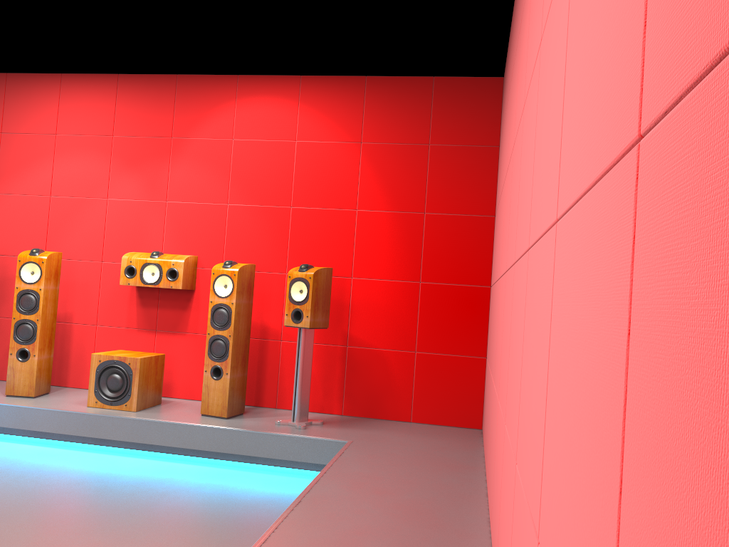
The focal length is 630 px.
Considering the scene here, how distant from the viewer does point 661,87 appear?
1.48 feet

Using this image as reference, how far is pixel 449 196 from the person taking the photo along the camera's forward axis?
178 inches

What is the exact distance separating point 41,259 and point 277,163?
180cm

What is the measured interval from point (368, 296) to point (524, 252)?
9.82 feet

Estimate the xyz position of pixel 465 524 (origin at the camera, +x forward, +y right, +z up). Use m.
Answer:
(2.48, 0.40, -0.99)

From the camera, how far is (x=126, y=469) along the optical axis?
148 inches

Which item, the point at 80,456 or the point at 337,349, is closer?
the point at 80,456

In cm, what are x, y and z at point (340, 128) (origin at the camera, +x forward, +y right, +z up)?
(468, -18, 107)

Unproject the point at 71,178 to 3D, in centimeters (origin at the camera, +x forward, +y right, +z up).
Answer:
(504, -234, 76)

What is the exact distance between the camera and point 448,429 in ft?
14.2

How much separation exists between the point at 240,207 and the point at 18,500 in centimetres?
245

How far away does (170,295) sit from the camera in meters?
4.84

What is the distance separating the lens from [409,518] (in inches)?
98.7

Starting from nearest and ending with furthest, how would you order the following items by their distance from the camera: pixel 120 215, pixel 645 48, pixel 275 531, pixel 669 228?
pixel 669 228
pixel 645 48
pixel 275 531
pixel 120 215

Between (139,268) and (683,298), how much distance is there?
4.66 metres

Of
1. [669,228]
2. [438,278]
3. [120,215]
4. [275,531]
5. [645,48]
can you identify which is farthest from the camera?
[120,215]

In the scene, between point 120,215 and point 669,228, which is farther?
point 120,215

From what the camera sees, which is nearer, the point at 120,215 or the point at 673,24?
the point at 673,24

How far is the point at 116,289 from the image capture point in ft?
16.2

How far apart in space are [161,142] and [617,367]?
4873 mm

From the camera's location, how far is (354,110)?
467cm

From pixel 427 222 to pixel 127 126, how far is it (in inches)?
98.0

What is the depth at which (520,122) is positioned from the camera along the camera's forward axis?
2.19 m
